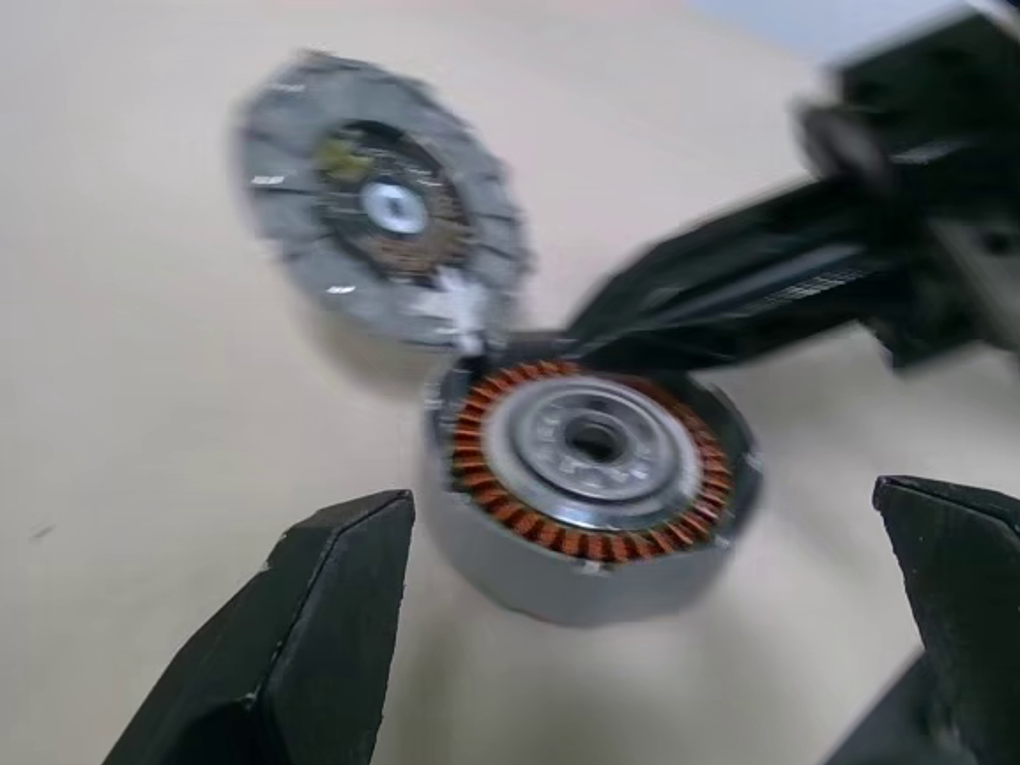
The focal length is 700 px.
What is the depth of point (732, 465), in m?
0.185
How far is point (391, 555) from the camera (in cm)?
9.3
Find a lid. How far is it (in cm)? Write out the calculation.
Location: (386, 211)
Edge pixels: (264, 87), (506, 329)
Size in the image = sqrt((506 - 264)^2 + (329 - 87)^2) = 342 px
True size: about 8.8 cm
Distance = focal length * true size / size in the image = 700 * 8.8 / 342 = 18.0 cm
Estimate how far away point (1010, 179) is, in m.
0.121
